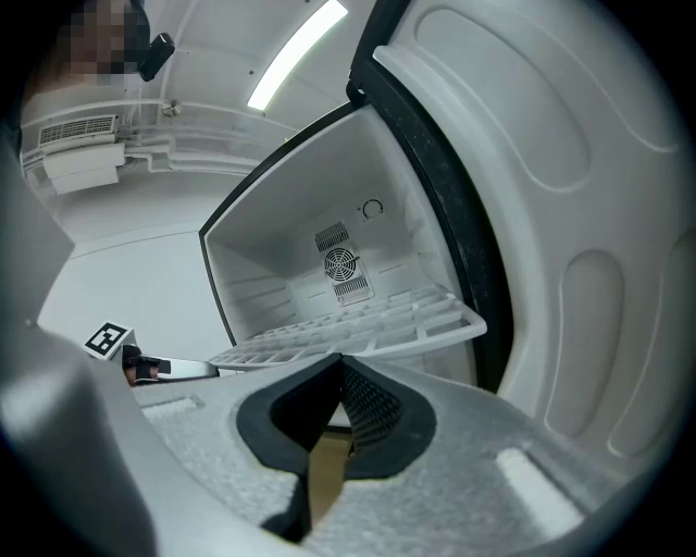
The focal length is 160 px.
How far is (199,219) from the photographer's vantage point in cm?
165.5

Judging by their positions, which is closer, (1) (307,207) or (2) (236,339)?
(2) (236,339)

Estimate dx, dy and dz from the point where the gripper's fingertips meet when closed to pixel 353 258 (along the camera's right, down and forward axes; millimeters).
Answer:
(27, -95, 287)

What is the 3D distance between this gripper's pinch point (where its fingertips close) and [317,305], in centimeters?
35.6

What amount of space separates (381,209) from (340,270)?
0.573 ft

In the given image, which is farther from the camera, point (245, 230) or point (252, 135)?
point (252, 135)

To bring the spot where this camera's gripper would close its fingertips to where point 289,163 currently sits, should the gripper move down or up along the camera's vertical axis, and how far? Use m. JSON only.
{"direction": "up", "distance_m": 0.211}

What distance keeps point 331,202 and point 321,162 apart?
0.150m

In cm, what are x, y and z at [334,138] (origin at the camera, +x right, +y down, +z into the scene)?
(-1.5, -18.1, 17.9)

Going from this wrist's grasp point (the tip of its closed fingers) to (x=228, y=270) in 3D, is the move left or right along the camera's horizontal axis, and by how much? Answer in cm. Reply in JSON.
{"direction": "left", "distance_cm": 24.4}

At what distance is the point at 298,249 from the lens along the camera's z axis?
1.471 ft

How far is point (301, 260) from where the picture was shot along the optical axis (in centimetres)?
45.0

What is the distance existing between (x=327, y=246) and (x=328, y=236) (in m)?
0.025

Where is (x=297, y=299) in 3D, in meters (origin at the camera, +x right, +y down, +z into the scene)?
(-0.140, 0.069, 0.461)

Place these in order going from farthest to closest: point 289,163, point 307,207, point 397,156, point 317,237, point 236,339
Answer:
point 317,237 → point 307,207 → point 236,339 → point 289,163 → point 397,156

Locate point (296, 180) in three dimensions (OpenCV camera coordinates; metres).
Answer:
(-0.080, -0.157, 0.240)

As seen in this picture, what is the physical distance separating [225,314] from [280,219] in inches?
9.31

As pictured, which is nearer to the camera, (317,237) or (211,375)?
(211,375)

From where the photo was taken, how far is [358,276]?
0.399 meters

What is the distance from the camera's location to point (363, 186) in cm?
33.8

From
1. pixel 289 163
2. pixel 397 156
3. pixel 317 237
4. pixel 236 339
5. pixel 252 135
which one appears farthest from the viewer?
pixel 252 135

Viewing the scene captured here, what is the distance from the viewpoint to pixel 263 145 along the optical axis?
210.3 centimetres

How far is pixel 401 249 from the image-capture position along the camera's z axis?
1.156ft

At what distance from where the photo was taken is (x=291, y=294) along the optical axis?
45.8 cm

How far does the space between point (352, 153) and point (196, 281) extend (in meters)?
2.123

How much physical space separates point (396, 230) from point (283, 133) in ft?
10.614

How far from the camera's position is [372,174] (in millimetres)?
296
